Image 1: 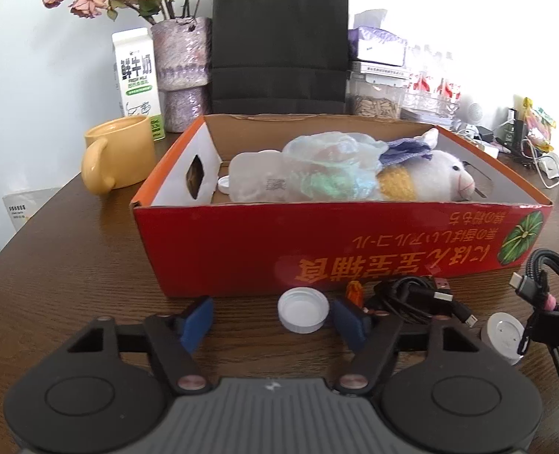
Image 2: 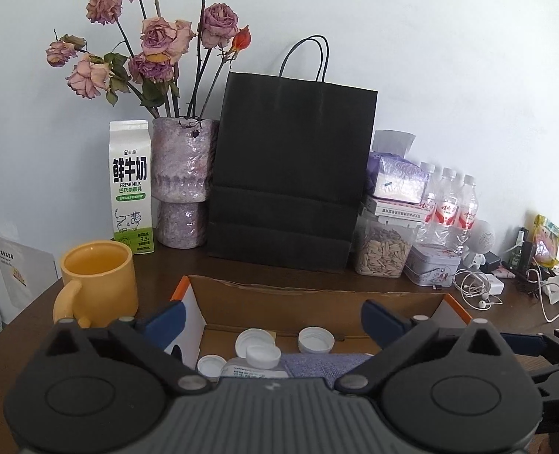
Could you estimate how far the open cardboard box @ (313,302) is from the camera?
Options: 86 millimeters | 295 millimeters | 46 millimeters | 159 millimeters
295 millimeters
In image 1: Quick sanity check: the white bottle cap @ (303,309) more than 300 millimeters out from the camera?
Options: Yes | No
No
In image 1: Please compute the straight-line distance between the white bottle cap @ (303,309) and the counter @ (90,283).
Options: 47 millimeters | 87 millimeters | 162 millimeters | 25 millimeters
162 millimeters
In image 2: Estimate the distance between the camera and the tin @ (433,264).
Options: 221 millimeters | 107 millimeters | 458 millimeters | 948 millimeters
458 millimeters
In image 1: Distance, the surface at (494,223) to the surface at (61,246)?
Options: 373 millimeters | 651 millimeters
373 millimeters
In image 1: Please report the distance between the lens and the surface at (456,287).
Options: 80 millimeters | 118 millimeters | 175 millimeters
175 millimeters
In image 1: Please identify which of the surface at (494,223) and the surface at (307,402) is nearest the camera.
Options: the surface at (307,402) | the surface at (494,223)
the surface at (307,402)
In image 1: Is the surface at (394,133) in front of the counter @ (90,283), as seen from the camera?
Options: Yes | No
No
